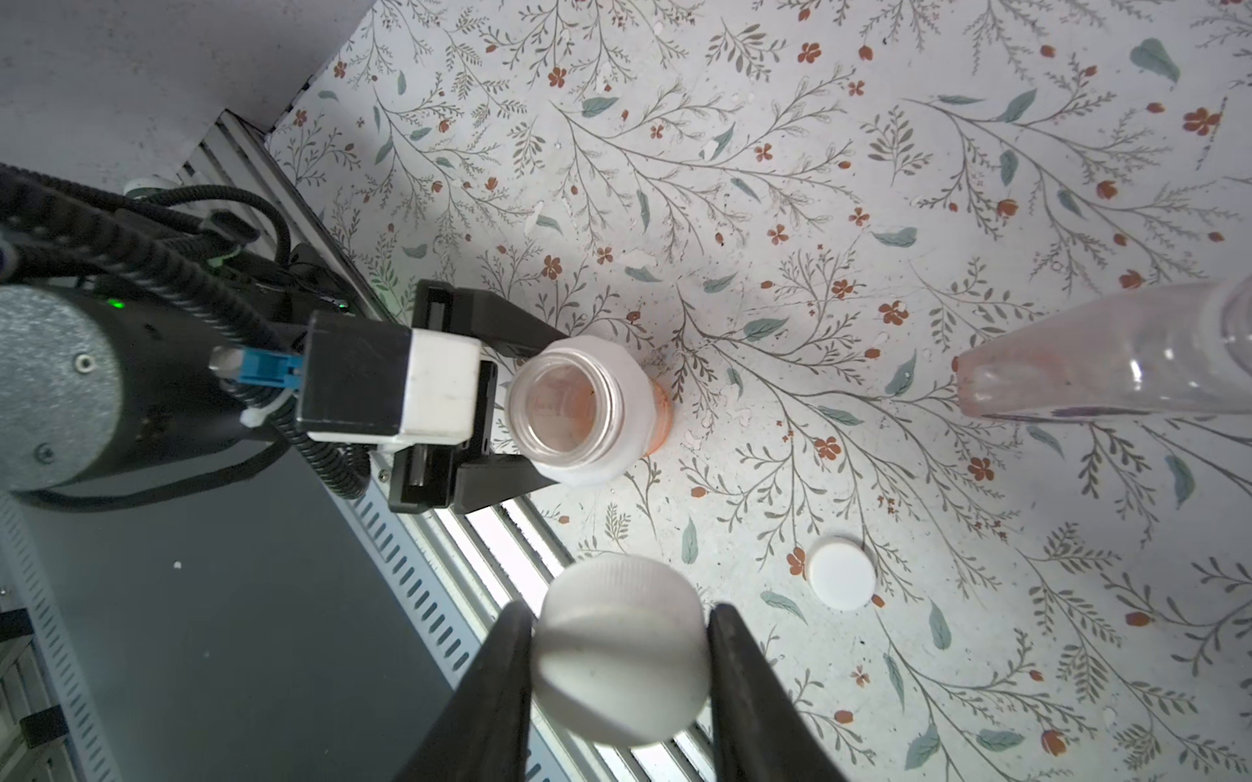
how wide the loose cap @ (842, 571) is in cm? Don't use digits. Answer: Four centimetres
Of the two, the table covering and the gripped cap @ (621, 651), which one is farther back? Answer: The table covering
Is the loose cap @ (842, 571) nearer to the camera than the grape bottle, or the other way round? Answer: The grape bottle
